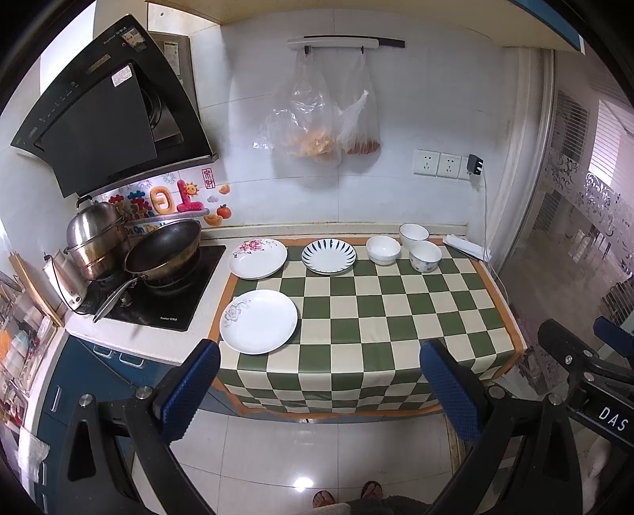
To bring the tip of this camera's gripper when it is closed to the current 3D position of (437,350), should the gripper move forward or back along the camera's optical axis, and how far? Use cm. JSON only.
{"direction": "back", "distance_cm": 3.5}

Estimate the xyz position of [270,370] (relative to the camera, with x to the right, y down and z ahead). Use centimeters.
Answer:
(-11.5, 23.7, 52.1)

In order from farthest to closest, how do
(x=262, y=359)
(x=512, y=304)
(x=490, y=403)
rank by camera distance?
1. (x=512, y=304)
2. (x=262, y=359)
3. (x=490, y=403)

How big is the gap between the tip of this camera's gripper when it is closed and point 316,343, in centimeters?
46.8

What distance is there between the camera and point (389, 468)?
32.99 inches

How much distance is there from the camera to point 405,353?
0.539 m

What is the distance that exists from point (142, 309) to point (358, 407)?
0.777m

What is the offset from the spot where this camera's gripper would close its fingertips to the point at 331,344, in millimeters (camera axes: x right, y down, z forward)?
(29, 148, 440)

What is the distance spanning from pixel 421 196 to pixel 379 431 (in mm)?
1096

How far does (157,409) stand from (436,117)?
2.854 feet

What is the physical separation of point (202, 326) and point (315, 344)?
324 mm

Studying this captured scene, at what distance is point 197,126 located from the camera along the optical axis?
21.45 inches

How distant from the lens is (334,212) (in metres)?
0.873

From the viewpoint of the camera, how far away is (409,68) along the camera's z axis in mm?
502

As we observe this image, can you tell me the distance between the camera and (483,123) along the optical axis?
1.904ft

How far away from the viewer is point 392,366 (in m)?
0.514

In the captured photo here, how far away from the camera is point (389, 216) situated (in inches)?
34.44

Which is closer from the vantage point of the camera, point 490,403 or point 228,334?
point 490,403

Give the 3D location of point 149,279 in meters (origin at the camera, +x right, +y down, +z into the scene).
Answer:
(-0.516, 0.033, 0.608)

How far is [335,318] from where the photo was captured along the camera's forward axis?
62.9 centimetres

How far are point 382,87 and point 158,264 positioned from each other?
937 millimetres

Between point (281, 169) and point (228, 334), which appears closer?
point (228, 334)

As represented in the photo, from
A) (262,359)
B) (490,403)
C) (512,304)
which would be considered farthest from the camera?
(512,304)

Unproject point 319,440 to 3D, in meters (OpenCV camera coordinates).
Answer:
(-0.003, 0.843, 0.978)

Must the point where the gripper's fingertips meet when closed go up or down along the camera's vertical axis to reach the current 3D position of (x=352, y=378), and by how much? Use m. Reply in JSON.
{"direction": "down", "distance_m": 0.219}

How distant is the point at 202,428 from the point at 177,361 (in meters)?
0.817

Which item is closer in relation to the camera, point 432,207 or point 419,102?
point 419,102
